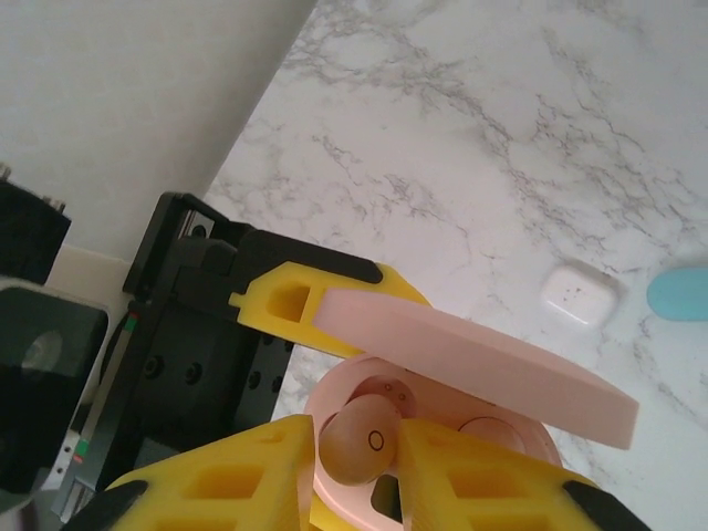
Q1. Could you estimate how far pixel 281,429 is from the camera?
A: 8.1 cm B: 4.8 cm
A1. A

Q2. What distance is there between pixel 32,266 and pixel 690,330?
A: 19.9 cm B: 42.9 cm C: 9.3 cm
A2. B

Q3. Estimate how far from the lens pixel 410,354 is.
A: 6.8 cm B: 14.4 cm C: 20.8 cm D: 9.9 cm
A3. A

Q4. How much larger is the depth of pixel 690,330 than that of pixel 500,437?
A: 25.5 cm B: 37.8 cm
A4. A

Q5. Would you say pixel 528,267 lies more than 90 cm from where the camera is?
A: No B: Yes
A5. A

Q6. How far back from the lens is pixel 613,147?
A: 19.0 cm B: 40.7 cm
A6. B

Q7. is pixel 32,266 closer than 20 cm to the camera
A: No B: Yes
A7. B

